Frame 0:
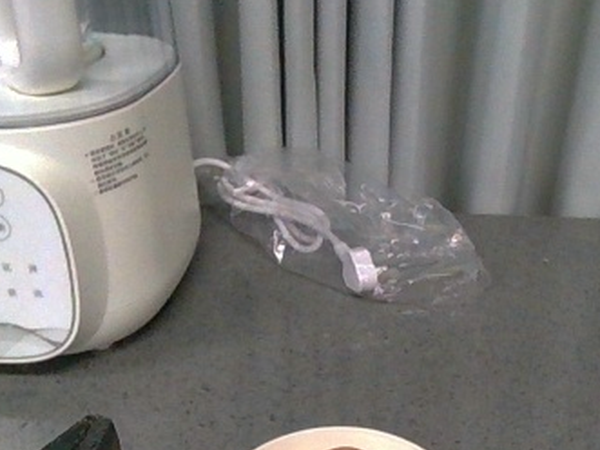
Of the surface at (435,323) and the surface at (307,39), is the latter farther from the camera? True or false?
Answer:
True
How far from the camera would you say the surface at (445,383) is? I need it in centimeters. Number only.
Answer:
44.9
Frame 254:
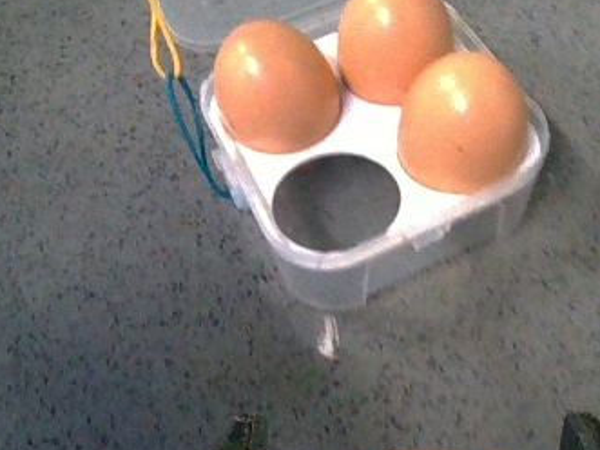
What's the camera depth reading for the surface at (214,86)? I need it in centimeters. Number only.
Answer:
26.4
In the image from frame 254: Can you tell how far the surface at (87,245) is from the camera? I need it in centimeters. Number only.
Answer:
28.0
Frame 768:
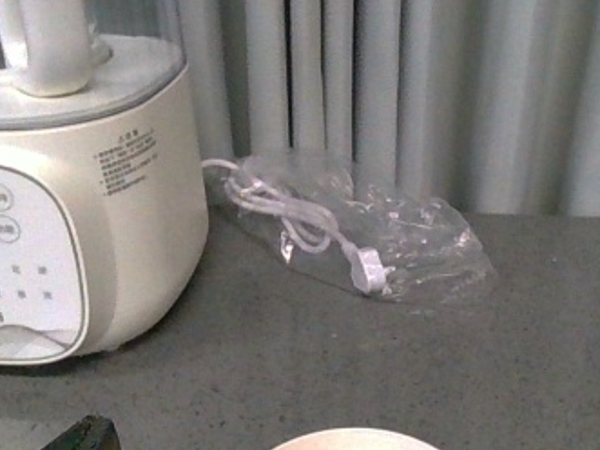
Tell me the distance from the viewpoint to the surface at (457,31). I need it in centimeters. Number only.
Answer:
62.0
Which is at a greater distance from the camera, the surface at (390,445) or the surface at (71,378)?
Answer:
surface at (71,378)
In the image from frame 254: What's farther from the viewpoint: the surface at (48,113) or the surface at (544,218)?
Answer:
surface at (48,113)
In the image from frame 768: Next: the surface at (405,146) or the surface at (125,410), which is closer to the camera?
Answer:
surface at (125,410)
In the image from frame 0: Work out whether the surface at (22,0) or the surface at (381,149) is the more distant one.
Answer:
surface at (381,149)
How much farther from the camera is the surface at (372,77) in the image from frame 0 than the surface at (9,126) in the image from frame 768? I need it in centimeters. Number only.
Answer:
24.2
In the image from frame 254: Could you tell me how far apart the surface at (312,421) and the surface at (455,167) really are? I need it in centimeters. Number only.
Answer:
9.2
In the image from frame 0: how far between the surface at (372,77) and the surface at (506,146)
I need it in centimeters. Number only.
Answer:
13.7
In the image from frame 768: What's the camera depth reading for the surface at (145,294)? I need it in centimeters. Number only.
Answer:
45.8
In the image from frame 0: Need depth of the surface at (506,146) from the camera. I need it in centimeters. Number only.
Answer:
64.7
